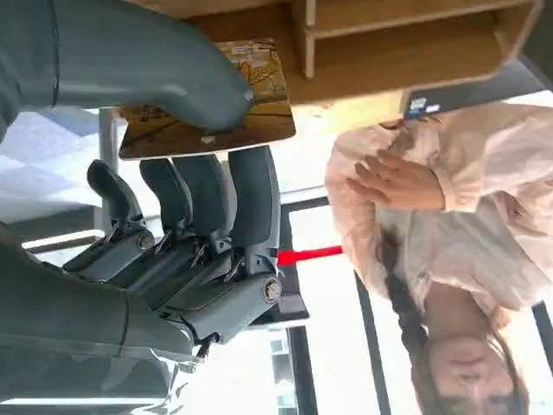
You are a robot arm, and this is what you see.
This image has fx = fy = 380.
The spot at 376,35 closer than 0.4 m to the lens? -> Yes
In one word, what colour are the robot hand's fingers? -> Grey
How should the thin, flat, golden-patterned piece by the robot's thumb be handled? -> Grip its edges gently without bending it.
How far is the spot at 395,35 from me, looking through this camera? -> 0.20 m
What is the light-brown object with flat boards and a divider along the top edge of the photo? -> It appears to be a wooden shelf unit.
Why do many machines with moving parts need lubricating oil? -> Oil reduces friction and wear between the parts that rub together.
